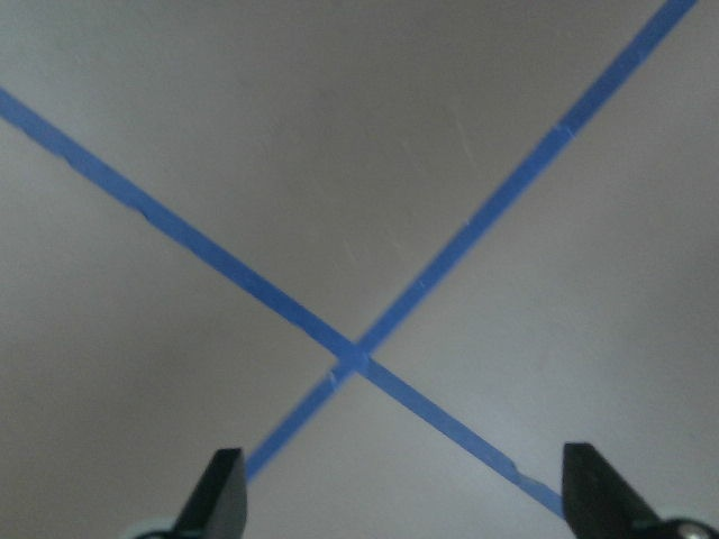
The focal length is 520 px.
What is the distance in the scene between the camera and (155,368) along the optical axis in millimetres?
247

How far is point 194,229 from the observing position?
0.227m

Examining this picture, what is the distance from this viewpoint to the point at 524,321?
0.816ft

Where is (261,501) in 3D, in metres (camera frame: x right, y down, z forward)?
(-0.053, 0.122, 0.274)

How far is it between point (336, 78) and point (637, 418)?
0.739 feet

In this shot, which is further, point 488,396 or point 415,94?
point 488,396

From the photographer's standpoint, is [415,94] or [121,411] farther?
[121,411]

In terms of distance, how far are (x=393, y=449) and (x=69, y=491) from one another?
0.168m

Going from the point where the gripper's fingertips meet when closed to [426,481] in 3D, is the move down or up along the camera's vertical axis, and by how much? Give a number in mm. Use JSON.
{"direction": "down", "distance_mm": 54}

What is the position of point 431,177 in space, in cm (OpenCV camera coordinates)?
(3.0, -3.9, 22.5)

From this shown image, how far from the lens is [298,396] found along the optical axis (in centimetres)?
25.5

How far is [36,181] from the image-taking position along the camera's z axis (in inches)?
8.54

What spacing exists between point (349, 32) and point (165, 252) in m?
0.121

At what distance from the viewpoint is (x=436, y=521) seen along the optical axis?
28.4 cm

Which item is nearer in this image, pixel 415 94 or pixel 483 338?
pixel 415 94

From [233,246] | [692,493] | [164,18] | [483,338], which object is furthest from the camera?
[692,493]

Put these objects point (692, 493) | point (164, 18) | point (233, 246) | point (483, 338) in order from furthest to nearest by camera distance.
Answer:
point (692, 493), point (483, 338), point (233, 246), point (164, 18)

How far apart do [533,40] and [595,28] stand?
26 mm

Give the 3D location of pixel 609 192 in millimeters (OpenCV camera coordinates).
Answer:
(109, -34, 231)

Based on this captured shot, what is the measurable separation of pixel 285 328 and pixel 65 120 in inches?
4.96

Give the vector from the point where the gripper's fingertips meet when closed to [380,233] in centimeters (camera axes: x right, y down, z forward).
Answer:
(-0.4, -7.4, 7.1)

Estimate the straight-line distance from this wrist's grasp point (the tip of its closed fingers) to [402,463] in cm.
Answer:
11.9

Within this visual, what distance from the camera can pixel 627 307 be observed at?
24.9 centimetres

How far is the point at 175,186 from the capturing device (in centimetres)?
22.1

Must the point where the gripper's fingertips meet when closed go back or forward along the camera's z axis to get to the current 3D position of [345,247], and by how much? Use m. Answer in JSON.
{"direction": "forward", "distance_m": 0.073}

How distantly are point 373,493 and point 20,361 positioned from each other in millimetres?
185

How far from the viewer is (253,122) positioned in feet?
0.702
